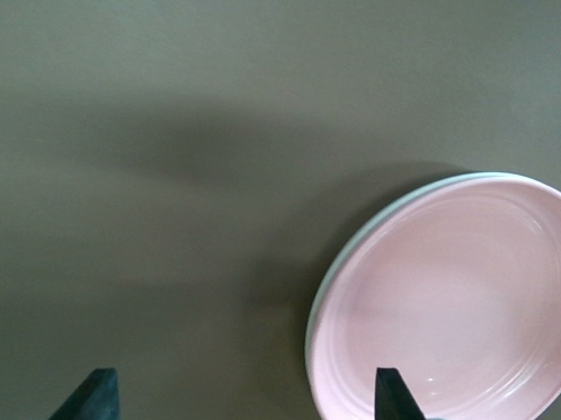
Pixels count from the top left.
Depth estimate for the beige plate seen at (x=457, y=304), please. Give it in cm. 28.7 cm
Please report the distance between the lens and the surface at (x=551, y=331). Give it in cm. 30.5 cm
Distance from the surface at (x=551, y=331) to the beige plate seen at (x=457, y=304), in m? 0.079 m
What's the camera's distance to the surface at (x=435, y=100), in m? 0.247 m
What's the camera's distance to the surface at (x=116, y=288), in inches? 9.5 in
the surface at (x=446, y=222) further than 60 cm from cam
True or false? false
